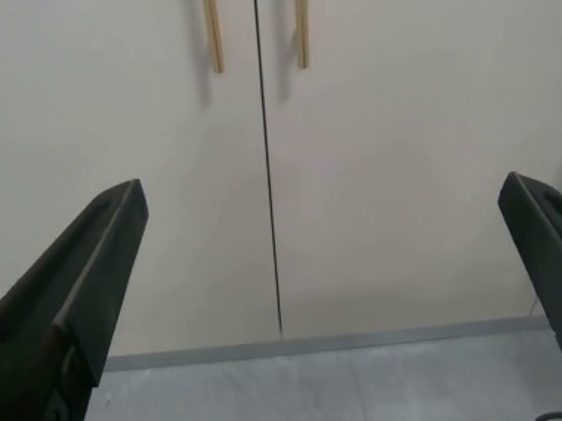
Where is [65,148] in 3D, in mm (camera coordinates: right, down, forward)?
(-224, -65, 508)

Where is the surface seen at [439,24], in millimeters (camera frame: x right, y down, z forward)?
(152, -179, 463)

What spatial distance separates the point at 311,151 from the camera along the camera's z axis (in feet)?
1.76

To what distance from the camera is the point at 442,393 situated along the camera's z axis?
77.3cm

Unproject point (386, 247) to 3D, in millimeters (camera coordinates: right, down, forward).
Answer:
(139, 49, 638)

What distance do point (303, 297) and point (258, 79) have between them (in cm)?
33.0

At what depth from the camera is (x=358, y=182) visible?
56.8 cm

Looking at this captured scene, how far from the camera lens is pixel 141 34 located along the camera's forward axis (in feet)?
1.46

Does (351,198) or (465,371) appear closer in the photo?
(351,198)

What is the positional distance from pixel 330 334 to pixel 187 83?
44.3 cm

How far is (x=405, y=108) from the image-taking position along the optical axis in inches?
20.23

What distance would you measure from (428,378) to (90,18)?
0.71 meters

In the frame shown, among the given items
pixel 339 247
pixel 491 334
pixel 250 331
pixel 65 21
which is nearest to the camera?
pixel 65 21

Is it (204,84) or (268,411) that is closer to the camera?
(204,84)

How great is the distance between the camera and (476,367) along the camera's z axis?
805 mm

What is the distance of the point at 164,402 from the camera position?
781 mm

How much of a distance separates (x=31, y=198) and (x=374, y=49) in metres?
0.40

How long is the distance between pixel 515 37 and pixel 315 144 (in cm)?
22.6

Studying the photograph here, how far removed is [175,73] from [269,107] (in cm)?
9.9

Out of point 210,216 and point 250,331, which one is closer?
point 210,216

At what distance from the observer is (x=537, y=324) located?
2.777 feet

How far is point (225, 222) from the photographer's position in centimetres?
58.6

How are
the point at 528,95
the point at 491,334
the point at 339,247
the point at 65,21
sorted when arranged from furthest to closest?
the point at 491,334 → the point at 339,247 → the point at 528,95 → the point at 65,21
